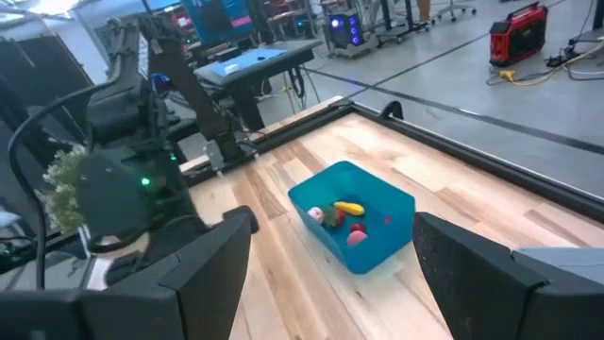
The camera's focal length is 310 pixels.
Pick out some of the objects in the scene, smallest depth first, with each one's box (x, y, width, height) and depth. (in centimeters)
pink toy fruit: [347, 230, 20, 16], 44.3 cm
teal plastic bin: [288, 162, 127, 112], 47.6 cm
yellow toy banana: [333, 201, 31, 15], 51.6 cm
pink toy fruit: [308, 207, 16, 16], 51.8 cm
red toy fruit: [335, 209, 10, 18], 51.8 cm
green potted plant: [42, 144, 48, 113], 56.2 cm
computer monitor: [182, 0, 73, 46], 120.0 cm
red portable generator: [490, 2, 58, 65], 286.6 cm

